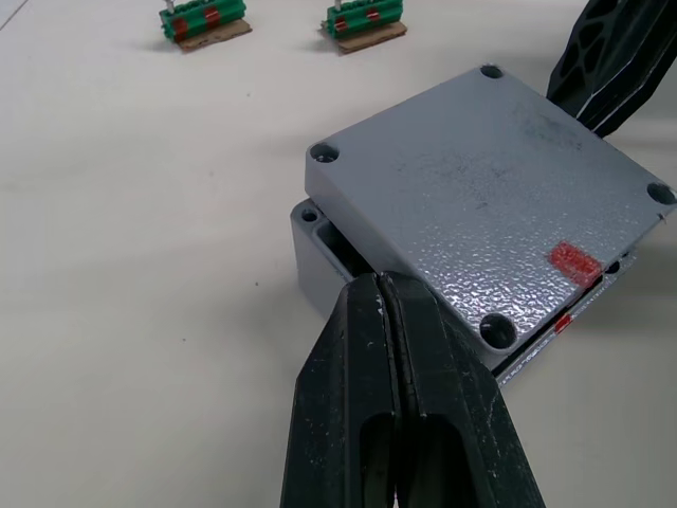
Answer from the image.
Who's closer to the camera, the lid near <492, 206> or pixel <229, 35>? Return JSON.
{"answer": "lid near <492, 206>"}
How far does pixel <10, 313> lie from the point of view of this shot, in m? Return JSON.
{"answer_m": 0.136}
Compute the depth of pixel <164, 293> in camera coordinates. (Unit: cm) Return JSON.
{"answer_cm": 14.2}
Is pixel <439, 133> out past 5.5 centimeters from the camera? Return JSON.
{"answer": true}
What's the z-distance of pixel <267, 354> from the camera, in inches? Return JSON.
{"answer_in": 5.2}
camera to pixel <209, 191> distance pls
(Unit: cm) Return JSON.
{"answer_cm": 16.9}
